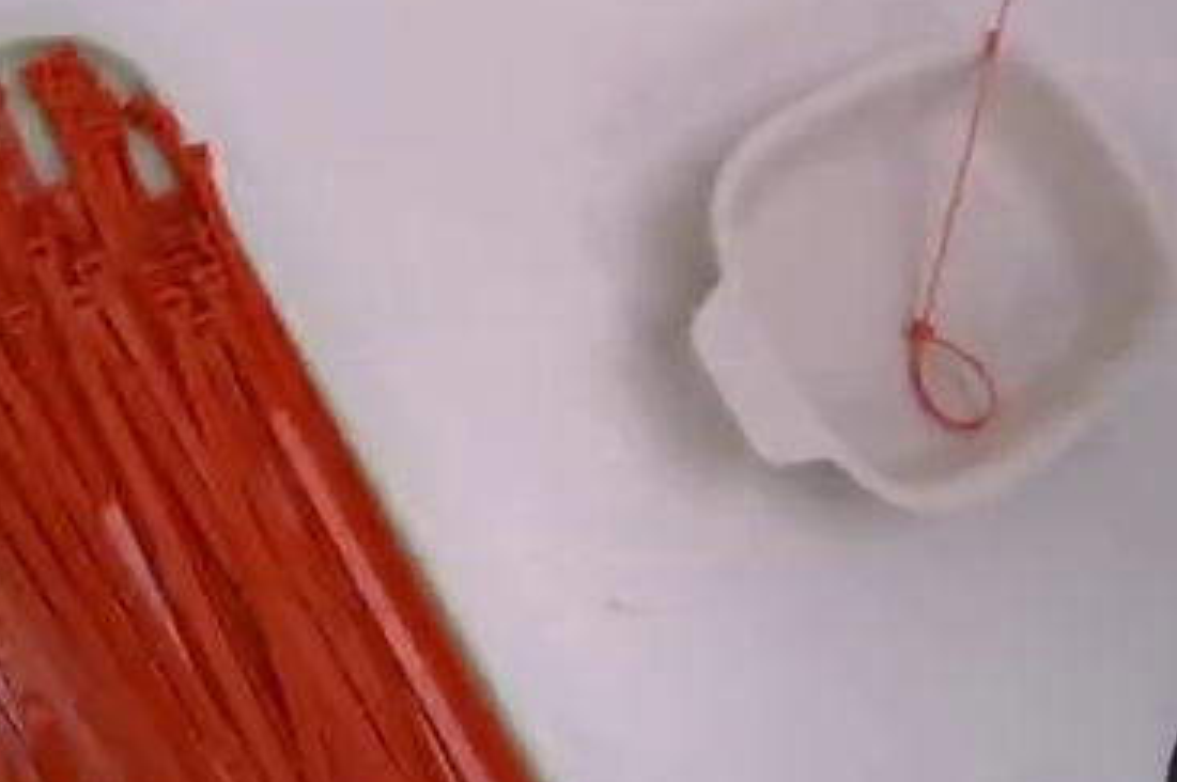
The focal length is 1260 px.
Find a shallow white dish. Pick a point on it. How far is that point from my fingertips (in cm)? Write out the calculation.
Where the fingertips would meet: pixel (572, 729), depth ≈ 9.5 cm
Shallow white dish: pixel (829, 200), depth ≈ 47.5 cm
Forward = object depth − fingertip depth = 47.5 − 9.5 = 38.0 cm
Right of the fingertips ≈ 9.9 cm
Down from the fingertips ≈ -6.3 cm
Total distance = √(forward² + right² + down²) = √(38.0² + 9.9² + (-6.3)²) = 39.8 cm
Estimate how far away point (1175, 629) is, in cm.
46.7
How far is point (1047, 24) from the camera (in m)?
0.554
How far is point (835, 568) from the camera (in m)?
0.426
